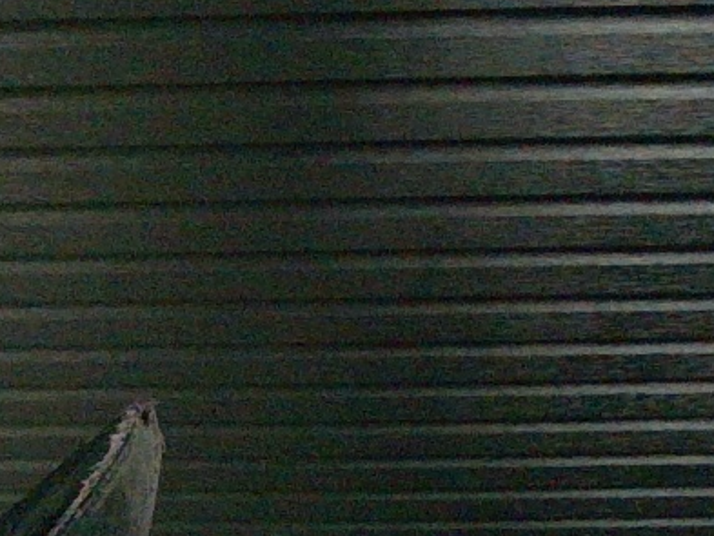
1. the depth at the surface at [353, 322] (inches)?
11.7 inches
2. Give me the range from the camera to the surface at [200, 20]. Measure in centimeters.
24.0 centimeters
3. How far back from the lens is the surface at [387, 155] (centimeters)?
26.0 centimeters
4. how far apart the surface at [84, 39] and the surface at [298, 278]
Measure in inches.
4.5 inches
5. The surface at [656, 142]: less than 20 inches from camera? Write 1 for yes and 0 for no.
1
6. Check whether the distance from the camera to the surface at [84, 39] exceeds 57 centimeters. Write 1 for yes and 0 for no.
0
